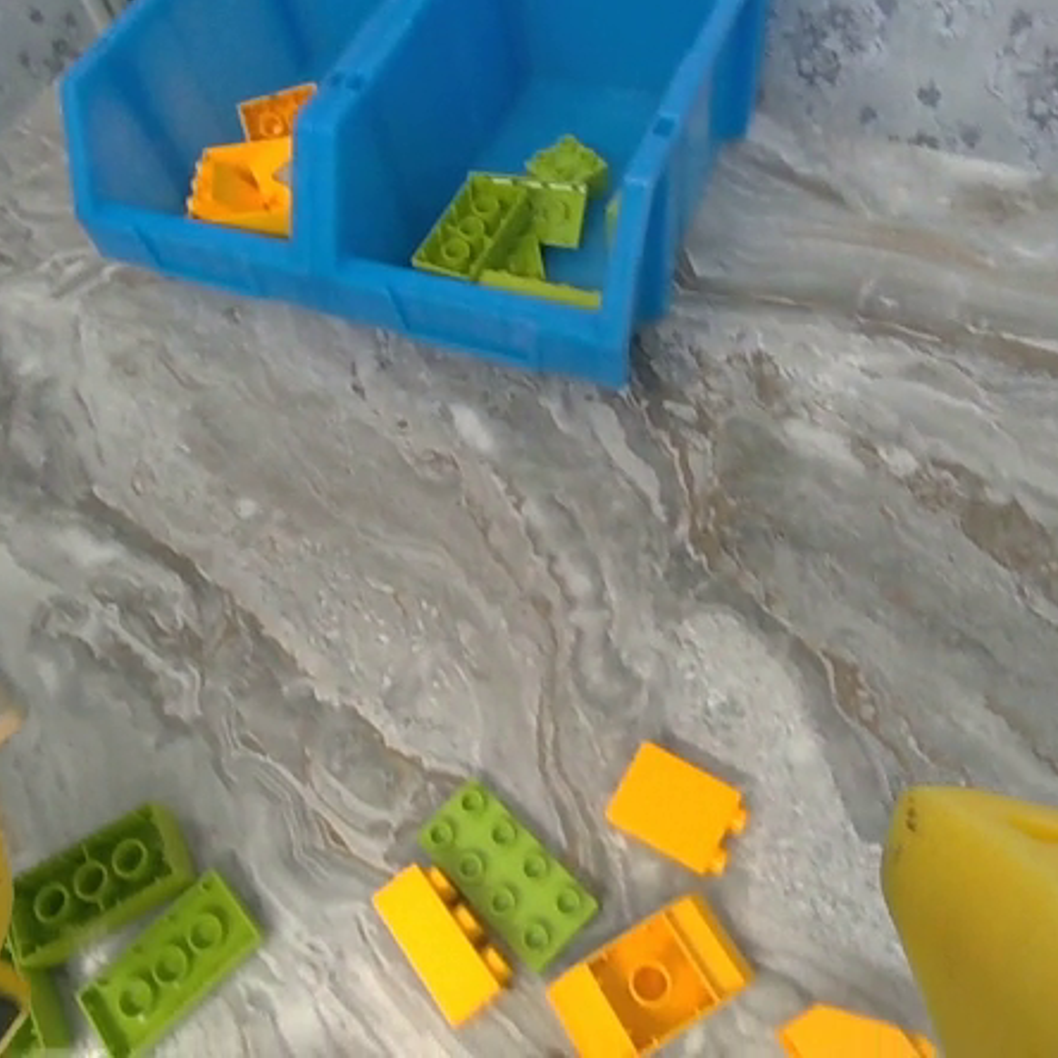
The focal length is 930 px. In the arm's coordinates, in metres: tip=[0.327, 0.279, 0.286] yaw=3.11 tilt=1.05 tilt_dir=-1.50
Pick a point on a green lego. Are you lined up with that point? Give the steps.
Green lego: at (132, 866)
Going straight down, the gripper lands at: (590, 1030)
Gap right in the image ≈ -0.166 m
Gap up in the image ≈ 0.060 m
Image right, in the arm's axes = (cos(yaw), sin(yaw)) = (cos(3.11), sin(3.11)) = (-1.000, 0.032)
Image up, in the arm's axes = (-sin(yaw), cos(yaw)) = (-0.032, -1.000)
Move = gap right * image right + gap up * image up = -0.166 * (-1.000, 0.032) + 0.060 * (-0.032, -1.000) = (0.164, -0.065) m
Target = tip + move = (0.327, 0.279) + (0.164, -0.065) = (0.491, 0.214) m
Length of the move = sqrt(0.164^2 + (-0.065)^2) = 0.176 m
Lined up (within 0.02 m)? 0.176 >= 0.02, so no
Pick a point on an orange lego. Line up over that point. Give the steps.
Orange lego: at (677, 808)
Going straight down, the gripper lands at: (590, 1030)
Gap right in the image ≈ 0.038 m
Gap up in the image ≈ 0.067 m
Image right, in the arm's axes = (cos(yaw), sin(yaw)) = (cos(3.11), sin(3.11)) = (-1.000, 0.032)
Image up, in the arm's axes = (-sin(yaw), cos(yaw)) = (-0.032, -1.000)
Move = gap right * image right + gap up * image up = 0.038 * (-1.000, 0.032) + 0.067 * (-0.032, -1.000) = (-0.040, -0.066) m
Target = tip + move = (0.327, 0.279) + (-0.040, -0.066) = (0.287, 0.213) m
Length of the move = sqrt((-0.040)^2 + (-0.066)^2) = 0.077 m
Lined up to begin with (within 0.02 m)? 0.077 >= 0.02, so no
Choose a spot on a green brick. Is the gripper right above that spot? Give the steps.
Green brick: at (518, 890)
Going straight down, the gripper lands at: (590, 1030)
Gap right in the image ≈ -0.021 m
Gap up in the image ≈ 0.044 m
Image right, in the arm's axes = (cos(yaw), sin(yaw)) = (cos(3.11), sin(3.11)) = (-1.000, 0.032)
Image up, in the arm's axes = (-sin(yaw), cos(yaw)) = (-0.032, -1.000)
Move = gap right * image right + gap up * image up = -0.021 * (-1.000, 0.032) + 0.044 * (-0.032, -1.000) = (0.020, -0.045) m
Target = tip + move = (0.327, 0.279) + (0.020, -0.045) = (0.347, 0.234) m
Length of the move = sqrt(0.020^2 + (-0.045)^2) = 0.049 m
Lined up (within 0.02 m)? 0.049 >= 0.02, so no
